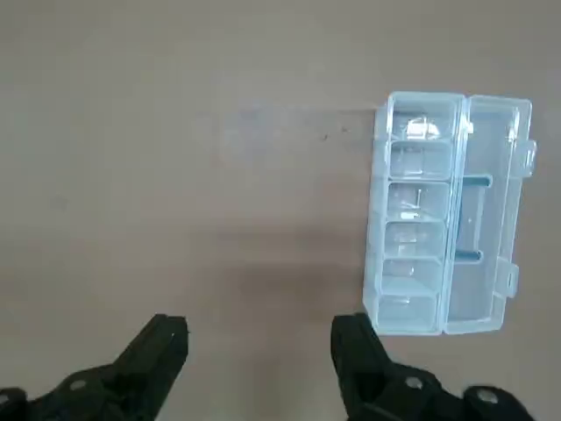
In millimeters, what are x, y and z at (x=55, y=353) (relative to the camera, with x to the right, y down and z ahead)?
(-420, 258, 620)

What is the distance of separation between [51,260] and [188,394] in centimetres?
34.9

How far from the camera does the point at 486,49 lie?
54.6 centimetres

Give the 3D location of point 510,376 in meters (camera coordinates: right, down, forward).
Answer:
(0.432, 0.309, 0.639)

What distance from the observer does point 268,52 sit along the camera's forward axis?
0.543 metres

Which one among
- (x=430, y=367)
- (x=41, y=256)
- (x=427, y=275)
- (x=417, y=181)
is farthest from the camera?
(x=430, y=367)

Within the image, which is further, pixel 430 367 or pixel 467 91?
pixel 430 367

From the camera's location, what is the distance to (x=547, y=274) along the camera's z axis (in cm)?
60.7

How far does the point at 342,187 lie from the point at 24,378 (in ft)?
2.238

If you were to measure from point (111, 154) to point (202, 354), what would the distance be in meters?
0.389

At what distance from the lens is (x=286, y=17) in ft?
1.755

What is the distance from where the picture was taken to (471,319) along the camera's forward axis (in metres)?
0.566

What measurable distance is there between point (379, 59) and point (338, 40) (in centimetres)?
7.3

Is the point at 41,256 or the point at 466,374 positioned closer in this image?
the point at 41,256

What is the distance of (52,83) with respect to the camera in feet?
1.792

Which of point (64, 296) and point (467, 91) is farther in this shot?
point (64, 296)

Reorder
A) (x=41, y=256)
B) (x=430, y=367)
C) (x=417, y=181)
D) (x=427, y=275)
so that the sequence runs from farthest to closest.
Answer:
(x=430, y=367), (x=41, y=256), (x=427, y=275), (x=417, y=181)

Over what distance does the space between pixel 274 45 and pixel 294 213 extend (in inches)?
10.84

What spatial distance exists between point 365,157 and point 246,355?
0.416m

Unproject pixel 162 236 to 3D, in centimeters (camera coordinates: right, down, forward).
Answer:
(-20.9, 3.9, 58.7)

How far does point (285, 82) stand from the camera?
21.67 inches

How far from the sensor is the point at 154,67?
0.544m

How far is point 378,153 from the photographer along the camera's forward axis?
533mm
